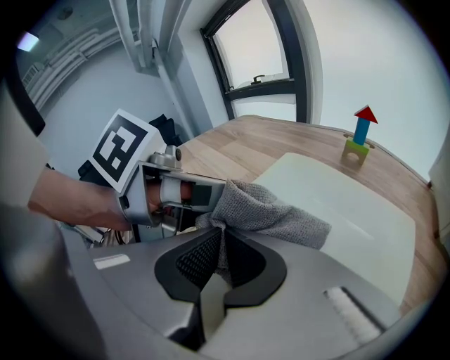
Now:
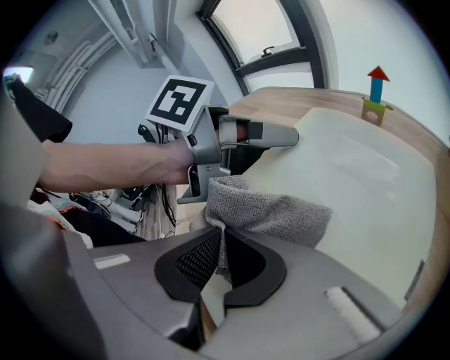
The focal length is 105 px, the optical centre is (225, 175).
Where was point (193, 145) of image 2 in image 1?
[125, 208]
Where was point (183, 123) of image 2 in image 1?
[117, 180]
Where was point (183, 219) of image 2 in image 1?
hidden
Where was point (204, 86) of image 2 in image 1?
[145, 132]
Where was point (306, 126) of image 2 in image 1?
[273, 178]
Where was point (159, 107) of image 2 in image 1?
[101, 152]
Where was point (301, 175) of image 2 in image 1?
hidden
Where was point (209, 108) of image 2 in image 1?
[145, 165]
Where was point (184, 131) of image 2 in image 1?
[116, 190]
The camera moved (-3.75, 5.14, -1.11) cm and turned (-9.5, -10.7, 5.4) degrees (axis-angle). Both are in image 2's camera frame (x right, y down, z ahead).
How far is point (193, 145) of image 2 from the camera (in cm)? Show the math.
Match in image 1: (125, 208)
Lens distortion: too large to triangulate
Depth by eye ≈ 10.0 cm
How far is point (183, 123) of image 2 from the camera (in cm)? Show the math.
Match in image 1: (117, 180)
Lens distortion: too large to triangulate
Depth by eye ≈ 9.5 cm
